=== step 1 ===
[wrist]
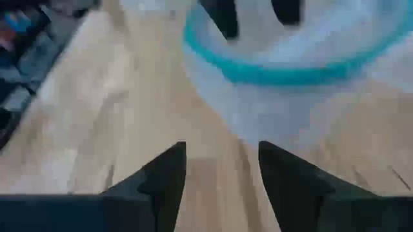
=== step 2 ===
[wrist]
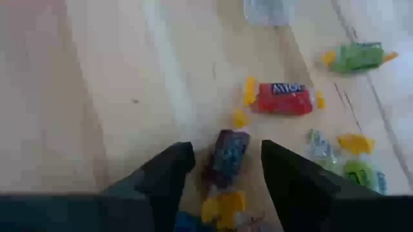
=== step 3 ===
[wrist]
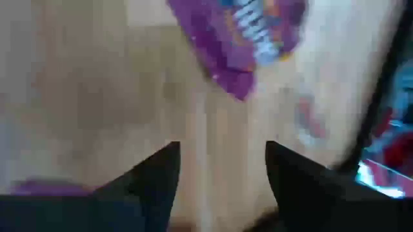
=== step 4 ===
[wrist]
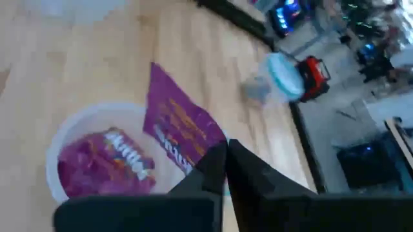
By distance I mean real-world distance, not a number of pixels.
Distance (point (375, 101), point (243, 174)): 293 centimetres.
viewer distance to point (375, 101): 231 centimetres.
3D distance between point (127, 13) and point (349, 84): 278 centimetres.
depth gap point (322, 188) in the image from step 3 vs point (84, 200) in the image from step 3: 3 centimetres.
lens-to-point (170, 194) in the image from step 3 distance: 8 centimetres.
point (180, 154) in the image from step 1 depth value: 9 centimetres.
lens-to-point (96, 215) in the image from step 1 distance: 4 centimetres.
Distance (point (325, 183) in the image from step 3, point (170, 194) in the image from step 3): 5 centimetres.
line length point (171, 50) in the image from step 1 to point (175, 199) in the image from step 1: 21 centimetres.
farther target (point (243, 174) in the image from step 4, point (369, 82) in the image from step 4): Point (369, 82) in the image from step 4.
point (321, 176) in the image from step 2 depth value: 7 centimetres.
